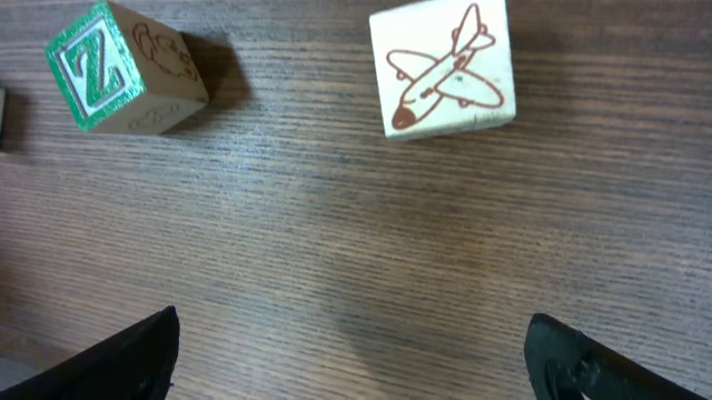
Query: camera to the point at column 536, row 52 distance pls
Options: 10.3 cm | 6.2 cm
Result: 10.3 cm
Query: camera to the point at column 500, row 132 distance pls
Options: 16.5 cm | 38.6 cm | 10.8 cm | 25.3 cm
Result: 10.8 cm
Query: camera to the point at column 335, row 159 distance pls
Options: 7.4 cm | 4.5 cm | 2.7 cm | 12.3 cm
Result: 12.3 cm
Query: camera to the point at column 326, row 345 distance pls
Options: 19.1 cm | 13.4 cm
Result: 13.4 cm
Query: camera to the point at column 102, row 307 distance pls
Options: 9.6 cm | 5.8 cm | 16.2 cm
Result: 16.2 cm
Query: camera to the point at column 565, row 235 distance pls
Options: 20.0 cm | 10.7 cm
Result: 10.7 cm
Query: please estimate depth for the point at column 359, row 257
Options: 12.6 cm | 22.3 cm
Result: 12.6 cm
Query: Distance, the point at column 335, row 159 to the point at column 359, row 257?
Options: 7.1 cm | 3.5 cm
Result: 3.5 cm
